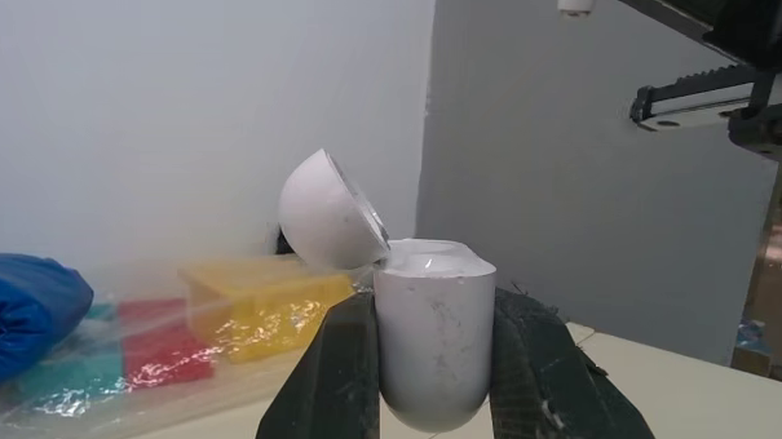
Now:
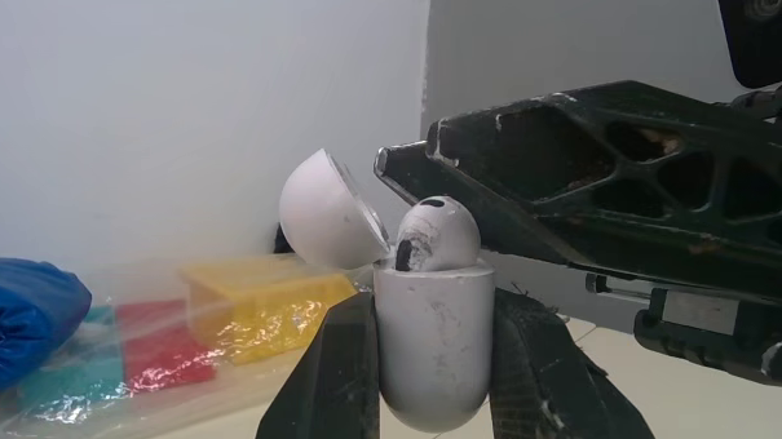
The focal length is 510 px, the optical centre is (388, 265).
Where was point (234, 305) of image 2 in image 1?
[233, 304]
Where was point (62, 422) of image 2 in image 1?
[61, 415]
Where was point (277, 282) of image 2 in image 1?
[276, 281]
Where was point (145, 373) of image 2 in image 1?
[144, 369]
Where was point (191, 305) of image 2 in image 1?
[191, 303]
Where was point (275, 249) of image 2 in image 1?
[277, 250]
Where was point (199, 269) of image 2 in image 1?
[200, 268]
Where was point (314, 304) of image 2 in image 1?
[313, 303]
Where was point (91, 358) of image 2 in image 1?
[91, 353]
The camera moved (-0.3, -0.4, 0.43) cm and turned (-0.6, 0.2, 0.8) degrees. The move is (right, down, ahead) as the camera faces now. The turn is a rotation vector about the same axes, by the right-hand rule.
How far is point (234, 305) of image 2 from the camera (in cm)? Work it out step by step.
Same point in image 1: (233, 304)
Lens distortion: small
With the camera's turn undone = (233, 304) rotated by (0.6, -0.2, -0.8) degrees = (232, 301)
Shift in y = 301 - 305 = -4 px, too small to triangulate
Depth ≈ 44.0 cm
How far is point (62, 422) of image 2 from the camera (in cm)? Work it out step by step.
Same point in image 1: (61, 415)
Lens distortion: small
With the camera's turn undone = (61, 415) rotated by (0.6, -0.2, -0.8) degrees = (62, 414)
Shift in y = 414 - 422 = -8 px, too small to triangulate
Depth ≈ 33.6 cm
